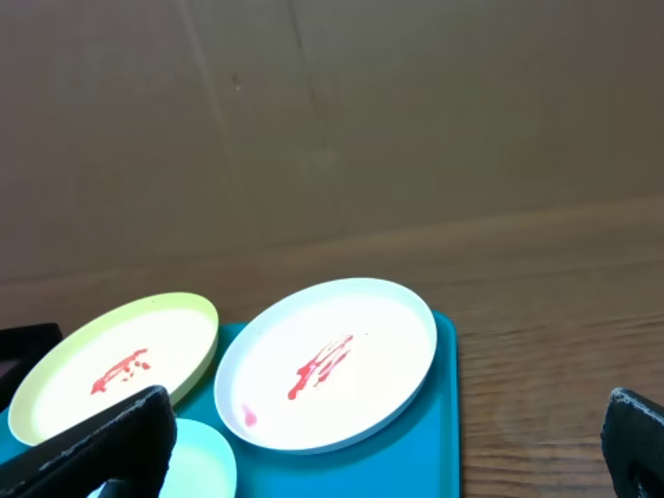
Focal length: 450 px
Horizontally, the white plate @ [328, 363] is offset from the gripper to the left.
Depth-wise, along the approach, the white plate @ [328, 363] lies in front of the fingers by 23 centimeters.
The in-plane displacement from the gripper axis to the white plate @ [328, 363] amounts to 5 centimeters left and 17 centimeters down.
